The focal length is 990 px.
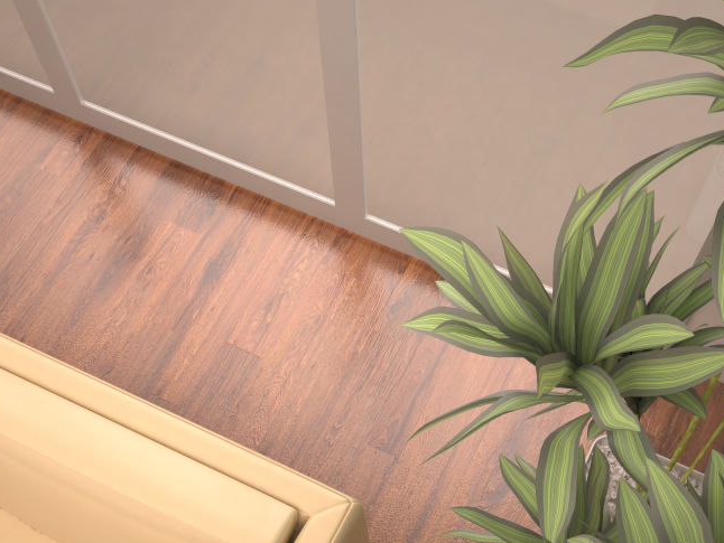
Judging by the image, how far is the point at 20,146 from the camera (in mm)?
3359

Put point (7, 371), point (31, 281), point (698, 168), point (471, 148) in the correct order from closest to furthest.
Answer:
1. point (7, 371)
2. point (698, 168)
3. point (471, 148)
4. point (31, 281)

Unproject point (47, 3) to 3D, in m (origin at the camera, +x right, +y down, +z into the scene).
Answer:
(-0.88, -0.75, 2.92)

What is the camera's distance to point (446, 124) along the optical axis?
8.21 ft

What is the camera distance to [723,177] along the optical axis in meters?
2.19

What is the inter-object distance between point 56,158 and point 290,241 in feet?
2.78

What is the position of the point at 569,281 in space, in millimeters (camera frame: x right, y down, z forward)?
(295, 15, 1409)

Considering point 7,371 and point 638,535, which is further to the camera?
point 7,371

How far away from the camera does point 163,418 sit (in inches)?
77.1

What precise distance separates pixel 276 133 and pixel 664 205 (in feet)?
3.67

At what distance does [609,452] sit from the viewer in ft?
7.98

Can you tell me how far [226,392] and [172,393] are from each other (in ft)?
0.53

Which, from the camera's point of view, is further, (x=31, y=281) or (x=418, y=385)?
(x=31, y=281)

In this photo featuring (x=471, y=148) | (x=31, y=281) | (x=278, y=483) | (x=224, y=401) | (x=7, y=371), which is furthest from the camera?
(x=31, y=281)

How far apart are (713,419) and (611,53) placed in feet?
5.78

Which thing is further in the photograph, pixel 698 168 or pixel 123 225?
pixel 123 225

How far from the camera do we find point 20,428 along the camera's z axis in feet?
6.29

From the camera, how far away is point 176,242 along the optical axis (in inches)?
124

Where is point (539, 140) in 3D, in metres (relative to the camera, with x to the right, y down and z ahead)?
(0.42, -0.30, 2.39)

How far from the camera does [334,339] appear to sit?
2.94m

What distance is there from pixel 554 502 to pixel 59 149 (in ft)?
7.98

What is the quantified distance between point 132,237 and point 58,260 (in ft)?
0.78

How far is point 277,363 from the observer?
2.91 meters
